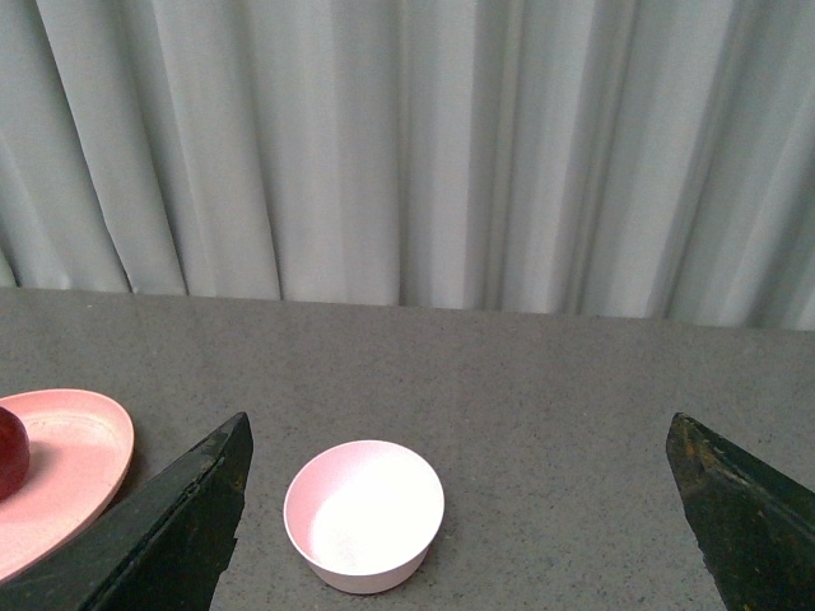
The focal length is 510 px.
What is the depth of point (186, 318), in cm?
70.5
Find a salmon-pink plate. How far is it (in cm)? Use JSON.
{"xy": [80, 432], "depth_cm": 50.6}
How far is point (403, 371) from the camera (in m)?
0.60
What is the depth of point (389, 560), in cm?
38.7
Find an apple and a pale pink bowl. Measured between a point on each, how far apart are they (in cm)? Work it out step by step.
Apple: pixel (15, 457), depth ≈ 43.4 cm
Pale pink bowl: pixel (363, 508), depth ≈ 43.4 cm
Offset in the image plane ≈ 30.4 cm
Depth offset = 43.4 − 43.4 = 0.0 cm
Distance = √(offset in the image plane² + depth offset²) = √(30.4² + 0.0²) = 30.4 cm
